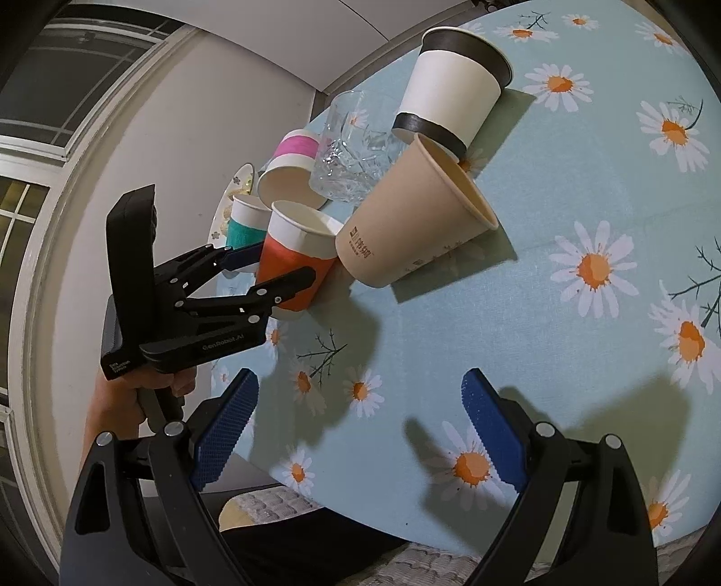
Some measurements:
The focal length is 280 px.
What's the camera's distance to pixel x=535, y=322? In m, please.
Approx. 0.129 m
Depth to pixel x=330, y=397, please. In m, please.
Approx. 0.230 m
How much distance separates the camera from pixel x=406, y=347? In m, please.
Approx. 0.187 m
the camera and pixel x=417, y=445 less than 0.08 m apart? (Y/N)
N
Farther one, pixel x=318, y=157 or pixel x=286, y=527?
Pixel x=286, y=527
how about pixel x=312, y=432, is it farther than 0.5 m from the camera
(Y/N)
N
